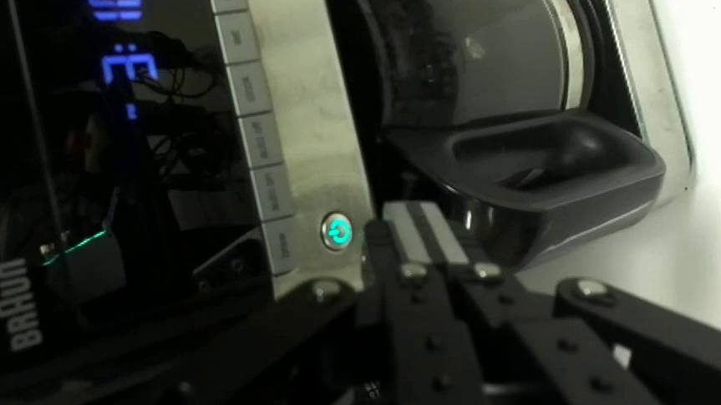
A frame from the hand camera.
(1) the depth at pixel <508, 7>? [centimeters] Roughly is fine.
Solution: 30cm
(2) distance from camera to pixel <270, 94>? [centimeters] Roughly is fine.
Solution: 19cm
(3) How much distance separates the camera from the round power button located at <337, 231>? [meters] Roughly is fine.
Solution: 0.20m
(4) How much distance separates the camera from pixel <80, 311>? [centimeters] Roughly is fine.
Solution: 15cm
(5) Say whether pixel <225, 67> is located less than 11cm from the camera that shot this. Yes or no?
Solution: No
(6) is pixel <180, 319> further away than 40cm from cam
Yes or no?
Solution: No
